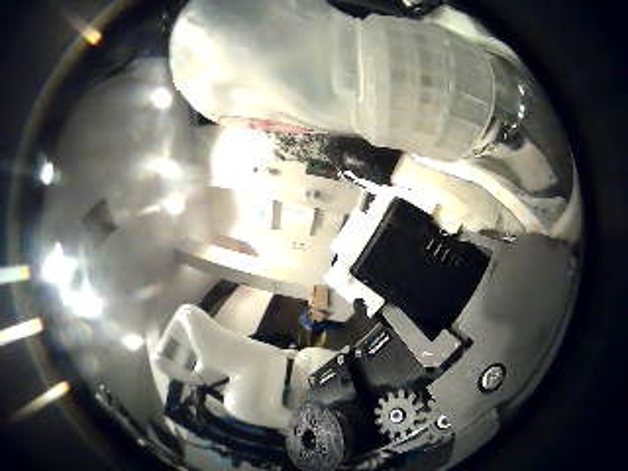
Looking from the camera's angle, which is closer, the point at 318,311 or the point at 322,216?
the point at 318,311

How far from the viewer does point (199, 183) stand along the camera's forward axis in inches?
132.55

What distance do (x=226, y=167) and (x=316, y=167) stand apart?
2.17 metres

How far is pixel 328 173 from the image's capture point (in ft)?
9.39

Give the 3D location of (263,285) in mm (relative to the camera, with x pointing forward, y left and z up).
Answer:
(3068, 1020, -1162)

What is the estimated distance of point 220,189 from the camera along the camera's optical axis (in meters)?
3.58

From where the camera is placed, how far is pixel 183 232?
320.8cm

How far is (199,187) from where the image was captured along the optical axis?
3.51 m

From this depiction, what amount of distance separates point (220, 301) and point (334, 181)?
179.17 inches

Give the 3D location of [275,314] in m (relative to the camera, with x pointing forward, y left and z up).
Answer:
(3.747, 0.970, -2.289)

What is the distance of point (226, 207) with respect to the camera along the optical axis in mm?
3848

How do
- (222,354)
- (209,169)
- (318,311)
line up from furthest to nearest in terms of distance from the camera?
1. (209,169)
2. (318,311)
3. (222,354)

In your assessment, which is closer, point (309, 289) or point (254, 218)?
point (309, 289)

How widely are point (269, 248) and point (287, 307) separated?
1797 mm

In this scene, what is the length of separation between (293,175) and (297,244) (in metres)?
1.87

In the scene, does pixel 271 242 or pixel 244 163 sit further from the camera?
pixel 271 242

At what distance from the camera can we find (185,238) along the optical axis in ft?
10.88

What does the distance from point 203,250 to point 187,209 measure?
1224mm

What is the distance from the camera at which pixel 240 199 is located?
368.7 centimetres

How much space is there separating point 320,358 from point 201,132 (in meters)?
4.59

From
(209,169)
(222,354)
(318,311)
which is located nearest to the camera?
(222,354)

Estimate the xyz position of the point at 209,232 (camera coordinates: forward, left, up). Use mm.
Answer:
(4192, 3242, -12)

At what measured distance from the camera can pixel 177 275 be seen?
9.792ft
